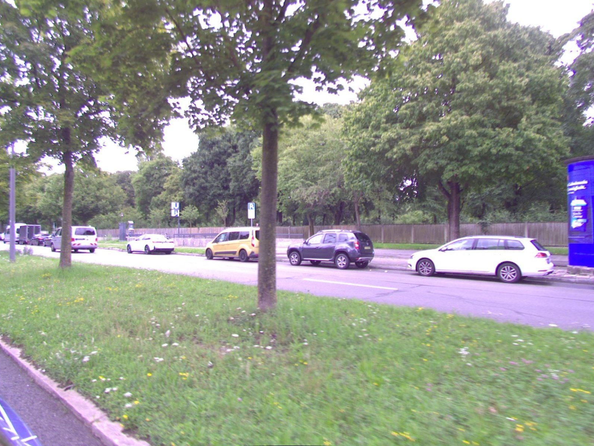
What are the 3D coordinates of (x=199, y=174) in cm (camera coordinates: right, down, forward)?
(-1515, -728, 5744)

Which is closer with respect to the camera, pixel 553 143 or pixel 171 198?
pixel 553 143

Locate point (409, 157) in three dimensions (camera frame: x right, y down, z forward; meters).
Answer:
(5.73, -3.23, 18.89)

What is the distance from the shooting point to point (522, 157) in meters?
16.4

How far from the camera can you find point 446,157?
17.5 metres

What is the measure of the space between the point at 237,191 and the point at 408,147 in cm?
3793

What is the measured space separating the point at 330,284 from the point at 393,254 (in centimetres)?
1254

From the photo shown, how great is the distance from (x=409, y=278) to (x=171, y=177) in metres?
59.7

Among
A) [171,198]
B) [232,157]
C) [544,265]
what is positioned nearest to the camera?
[544,265]

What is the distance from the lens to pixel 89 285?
8230mm

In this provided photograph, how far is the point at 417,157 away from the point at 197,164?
44.6 metres

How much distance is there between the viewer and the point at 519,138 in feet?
52.4

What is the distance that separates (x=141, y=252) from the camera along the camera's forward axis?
89.7ft

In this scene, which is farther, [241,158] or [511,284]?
[241,158]

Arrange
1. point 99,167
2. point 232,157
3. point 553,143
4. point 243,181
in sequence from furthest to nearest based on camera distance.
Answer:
point 232,157 → point 243,181 → point 553,143 → point 99,167

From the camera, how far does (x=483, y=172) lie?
17.3m

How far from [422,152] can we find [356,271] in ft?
24.0

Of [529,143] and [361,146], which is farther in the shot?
[361,146]

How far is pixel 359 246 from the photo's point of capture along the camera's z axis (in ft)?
51.2

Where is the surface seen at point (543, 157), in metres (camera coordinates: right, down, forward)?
(12.57, -3.27, 19.04)

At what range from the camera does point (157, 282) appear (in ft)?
29.4

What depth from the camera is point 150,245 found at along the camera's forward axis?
26.5 metres

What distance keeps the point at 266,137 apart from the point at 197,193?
2223 inches
